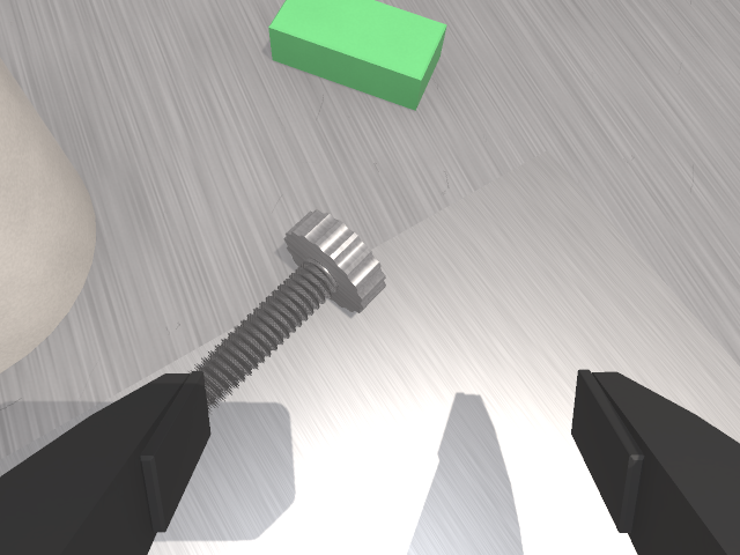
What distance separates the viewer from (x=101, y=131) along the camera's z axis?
0.20m

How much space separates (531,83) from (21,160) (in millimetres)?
158

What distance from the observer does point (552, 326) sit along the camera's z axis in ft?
0.58

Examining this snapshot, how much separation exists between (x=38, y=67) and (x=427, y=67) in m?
0.13

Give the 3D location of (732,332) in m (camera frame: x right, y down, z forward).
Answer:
(0.106, 0.016, 0.180)

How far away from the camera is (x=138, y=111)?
200 mm

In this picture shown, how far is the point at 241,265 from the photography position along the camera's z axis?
0.18m

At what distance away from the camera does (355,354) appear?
171 mm

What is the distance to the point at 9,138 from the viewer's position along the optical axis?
132mm

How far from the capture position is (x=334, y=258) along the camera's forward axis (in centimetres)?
15.1

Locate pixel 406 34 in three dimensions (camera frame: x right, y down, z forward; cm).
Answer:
(1.2, -7.8, 19.9)

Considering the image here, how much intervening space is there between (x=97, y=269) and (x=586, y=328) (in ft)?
0.46

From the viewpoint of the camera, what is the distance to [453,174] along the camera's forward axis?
197 millimetres

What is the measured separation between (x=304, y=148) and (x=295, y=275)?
0.06m

